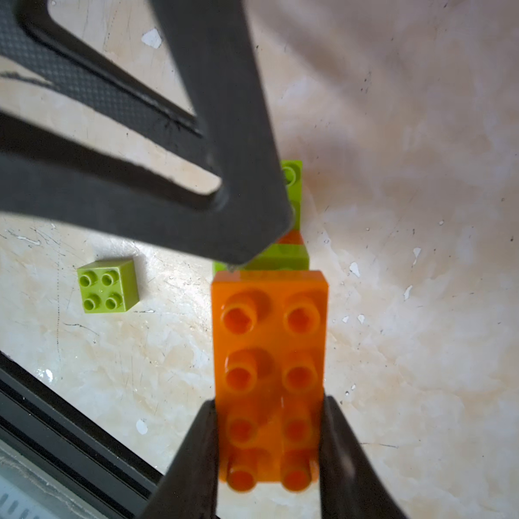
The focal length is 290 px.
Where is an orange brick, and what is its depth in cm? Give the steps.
Position in the image: (271, 359)
Edge pixels: (269, 270), (271, 481)
Apparent size = sqrt((271 - 269)**2 + (481 - 270)**2) = 211 px
Actual size ~ 6.0 cm
Depth = focal length * actual size / apparent size = 290 * 6.0 / 211 = 8.2 cm
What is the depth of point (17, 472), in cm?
25.7
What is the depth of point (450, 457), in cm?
23.0
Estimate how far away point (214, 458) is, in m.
0.084
